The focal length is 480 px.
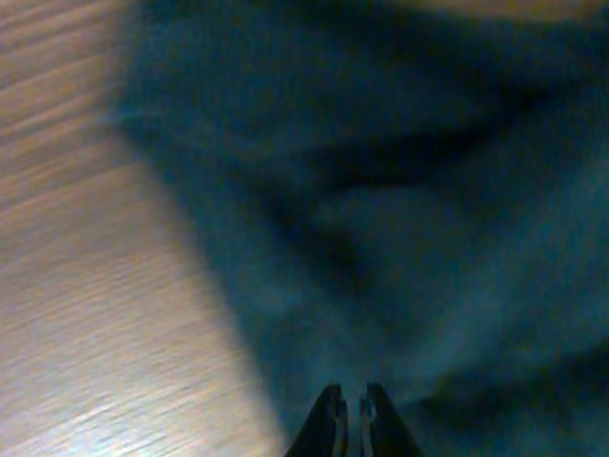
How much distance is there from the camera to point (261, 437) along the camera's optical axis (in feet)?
0.48

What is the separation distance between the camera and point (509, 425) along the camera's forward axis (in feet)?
0.47

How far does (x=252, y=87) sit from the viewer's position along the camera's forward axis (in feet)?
0.41

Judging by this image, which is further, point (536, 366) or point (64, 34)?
point (536, 366)

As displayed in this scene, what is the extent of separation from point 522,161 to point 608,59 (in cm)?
3.7

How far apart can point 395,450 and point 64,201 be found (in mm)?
103

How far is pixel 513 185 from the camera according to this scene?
0.13m

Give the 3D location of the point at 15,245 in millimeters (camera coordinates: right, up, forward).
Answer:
(-72, -4, 129)

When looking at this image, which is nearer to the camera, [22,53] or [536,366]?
[22,53]

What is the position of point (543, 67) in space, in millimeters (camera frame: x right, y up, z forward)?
(66, 45, 127)

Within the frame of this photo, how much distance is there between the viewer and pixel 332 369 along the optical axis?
14.2 cm

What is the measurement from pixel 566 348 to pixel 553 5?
101mm

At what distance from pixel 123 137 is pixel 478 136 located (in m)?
0.09

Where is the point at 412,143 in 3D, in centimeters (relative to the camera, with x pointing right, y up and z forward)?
(3.0, 2.3, 13.1)

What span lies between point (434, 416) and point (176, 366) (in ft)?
0.26

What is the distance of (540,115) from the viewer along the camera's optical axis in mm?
128

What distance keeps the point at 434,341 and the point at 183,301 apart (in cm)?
7.3

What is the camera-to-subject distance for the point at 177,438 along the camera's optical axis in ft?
0.47

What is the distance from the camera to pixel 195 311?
0.448ft

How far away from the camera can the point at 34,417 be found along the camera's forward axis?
0.14 m
